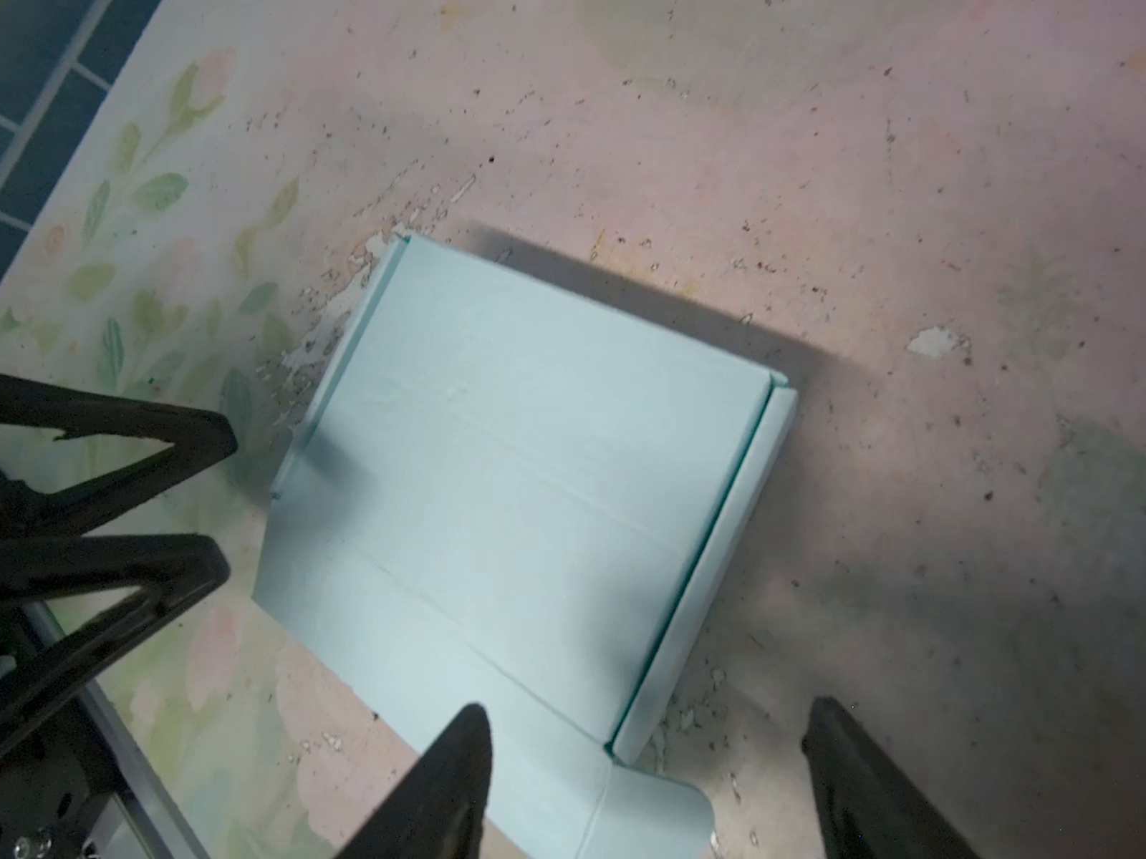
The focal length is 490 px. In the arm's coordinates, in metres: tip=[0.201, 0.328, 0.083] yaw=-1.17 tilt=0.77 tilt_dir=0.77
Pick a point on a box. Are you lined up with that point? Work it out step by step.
Box: at (523, 477)
Where the gripper would land, going straight down: (679, 689)
Error right in the picture ≈ -0.045 m
Error up in the picture ≈ 0.054 m
Picture right, in the arm's axes = (cos(yaw), sin(yaw)) = (cos(-1.17), sin(-1.17)) = (0.390, -0.921)
Picture up, in the arm's axes = (-sin(yaw), cos(yaw)) = (0.921, 0.390)
Move = error right * picture right + error up * picture up = -0.045 * (0.390, -0.921) + 0.054 * (0.921, 0.390) = (0.032, 0.063) m
Target = tip + move = (0.201, 0.328) + (0.032, 0.063) = (0.233, 0.391) m
Length of the move = sqrt(0.032^2 + 0.063^2) = 0.071 m
Lined up (within 0.02 m)? 0.071 >= 0.02, so no
